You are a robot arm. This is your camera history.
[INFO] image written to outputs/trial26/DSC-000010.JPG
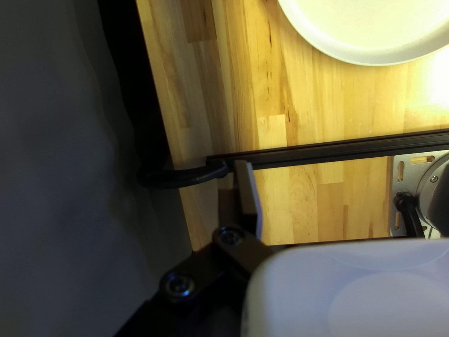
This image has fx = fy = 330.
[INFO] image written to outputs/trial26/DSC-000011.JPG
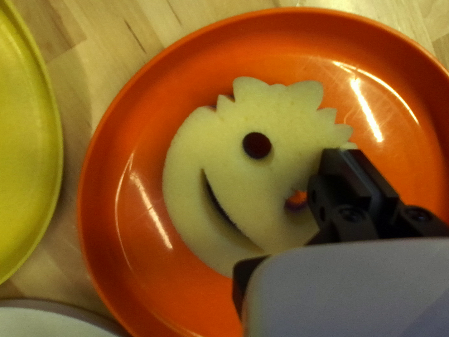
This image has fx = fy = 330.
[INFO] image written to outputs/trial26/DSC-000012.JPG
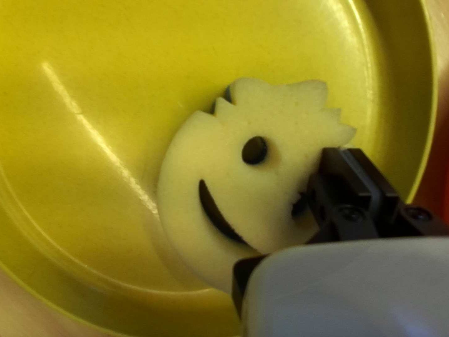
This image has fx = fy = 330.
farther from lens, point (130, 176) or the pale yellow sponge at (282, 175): point (130, 176)
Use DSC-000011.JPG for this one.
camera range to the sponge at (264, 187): 0.162 m
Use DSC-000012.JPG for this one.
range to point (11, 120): 0.176 m
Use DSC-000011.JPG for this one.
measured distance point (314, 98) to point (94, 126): 0.130 m
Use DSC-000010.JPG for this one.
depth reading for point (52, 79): 0.379 m
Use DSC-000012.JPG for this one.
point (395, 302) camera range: 0.066 m
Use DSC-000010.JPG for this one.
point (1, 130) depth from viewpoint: 0.304 m
